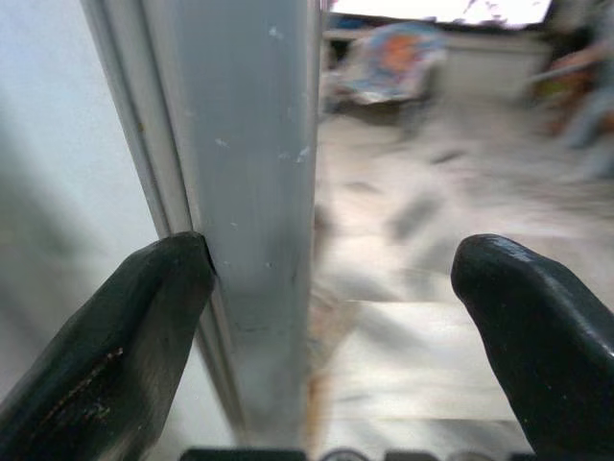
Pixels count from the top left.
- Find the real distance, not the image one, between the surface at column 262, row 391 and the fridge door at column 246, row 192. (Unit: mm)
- 95 mm
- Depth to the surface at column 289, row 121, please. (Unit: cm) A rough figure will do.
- 8 cm
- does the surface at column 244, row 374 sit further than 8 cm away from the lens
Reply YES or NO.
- YES
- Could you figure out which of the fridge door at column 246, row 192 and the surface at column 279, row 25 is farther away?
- the fridge door at column 246, row 192
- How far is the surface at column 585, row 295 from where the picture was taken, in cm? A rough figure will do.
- 7 cm
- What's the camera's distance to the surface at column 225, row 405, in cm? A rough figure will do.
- 16 cm
